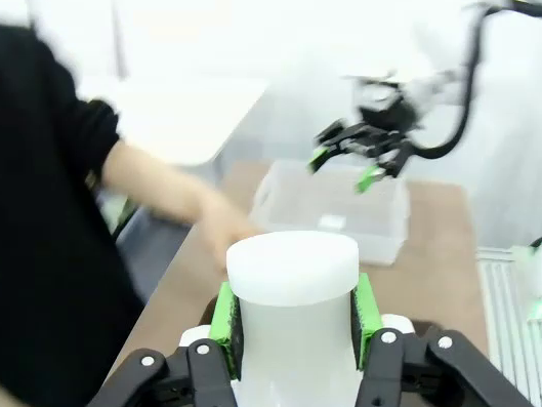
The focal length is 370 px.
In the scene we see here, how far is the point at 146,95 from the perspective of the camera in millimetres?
1403

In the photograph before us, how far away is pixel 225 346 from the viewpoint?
10.6cm

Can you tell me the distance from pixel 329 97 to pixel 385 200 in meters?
0.88

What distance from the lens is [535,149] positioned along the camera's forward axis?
151.5 cm

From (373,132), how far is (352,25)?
1.00m

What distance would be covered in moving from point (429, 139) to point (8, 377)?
1714mm

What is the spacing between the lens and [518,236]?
68.85 inches

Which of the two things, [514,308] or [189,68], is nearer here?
[514,308]

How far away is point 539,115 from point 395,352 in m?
1.87

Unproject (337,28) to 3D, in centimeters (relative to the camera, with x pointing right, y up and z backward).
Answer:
(26.4, 70.0, -135.7)

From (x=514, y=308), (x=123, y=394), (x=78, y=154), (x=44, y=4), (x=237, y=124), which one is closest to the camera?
(x=123, y=394)

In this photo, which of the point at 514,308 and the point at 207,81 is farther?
the point at 207,81

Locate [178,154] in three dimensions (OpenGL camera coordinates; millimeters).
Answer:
(-260, 137, -1018)

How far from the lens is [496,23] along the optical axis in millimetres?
1246

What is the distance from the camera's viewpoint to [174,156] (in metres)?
1.01

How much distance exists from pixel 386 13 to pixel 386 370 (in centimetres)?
150.4

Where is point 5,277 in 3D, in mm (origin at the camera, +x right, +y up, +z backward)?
(-353, -100, -399)

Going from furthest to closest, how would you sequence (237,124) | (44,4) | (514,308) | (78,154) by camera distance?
(44,4), (237,124), (514,308), (78,154)

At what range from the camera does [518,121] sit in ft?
4.80

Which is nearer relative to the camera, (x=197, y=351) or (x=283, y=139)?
(x=197, y=351)

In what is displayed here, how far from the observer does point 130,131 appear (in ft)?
3.79

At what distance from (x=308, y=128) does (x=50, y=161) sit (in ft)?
4.16

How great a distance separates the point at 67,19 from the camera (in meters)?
1.46
